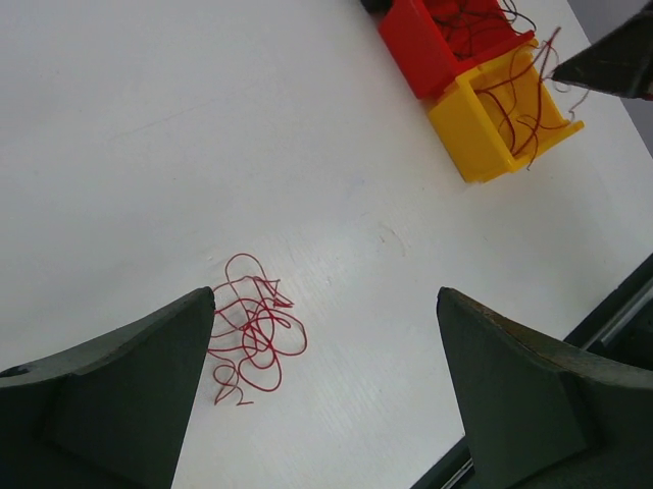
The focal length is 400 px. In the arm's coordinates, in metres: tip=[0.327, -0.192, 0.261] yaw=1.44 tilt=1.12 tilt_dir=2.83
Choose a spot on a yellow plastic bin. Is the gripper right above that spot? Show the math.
Yellow plastic bin: pixel (467, 119)
Spot straight below the gripper: (235, 318)
Offset right in the image ≈ 0.230 m
Offset up in the image ≈ 0.217 m
Image right, in the arm's axes = (cos(yaw), sin(yaw)) = (cos(1.44), sin(1.44)) = (0.130, 0.991)
Image up, in the arm's axes = (-sin(yaw), cos(yaw)) = (-0.991, 0.130)
Move = offset right × image right + offset up × image up = 0.230 × (0.130, 0.991) + 0.217 × (-0.991, 0.130) = (-0.185, 0.256) m
New position = tip + move = (0.327, -0.192) + (-0.185, 0.256) = (0.142, 0.064) m
Distance to move = √((-0.185)² + 0.256²) = 0.316 m
Lined up (within 0.02 m)? 0.316 ≥ 0.02, so no
